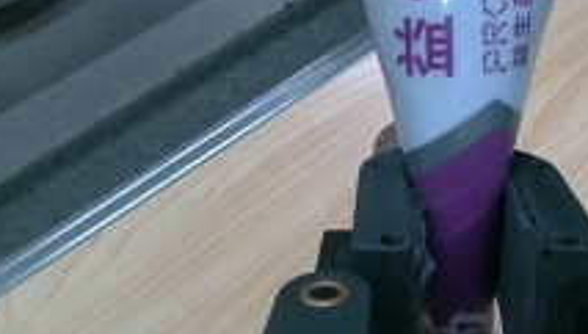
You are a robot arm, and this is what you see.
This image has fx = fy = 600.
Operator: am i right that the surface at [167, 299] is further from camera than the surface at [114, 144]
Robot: no
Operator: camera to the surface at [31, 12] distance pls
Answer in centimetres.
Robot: 170.6 centimeters
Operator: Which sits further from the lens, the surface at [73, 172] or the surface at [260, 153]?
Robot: the surface at [73, 172]
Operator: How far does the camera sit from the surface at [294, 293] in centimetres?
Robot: 7.3 centimeters
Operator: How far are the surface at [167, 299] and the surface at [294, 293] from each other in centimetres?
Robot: 28.0 centimeters
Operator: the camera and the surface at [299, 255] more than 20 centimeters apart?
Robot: yes
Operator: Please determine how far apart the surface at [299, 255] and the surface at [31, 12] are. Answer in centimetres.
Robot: 160.1 centimeters
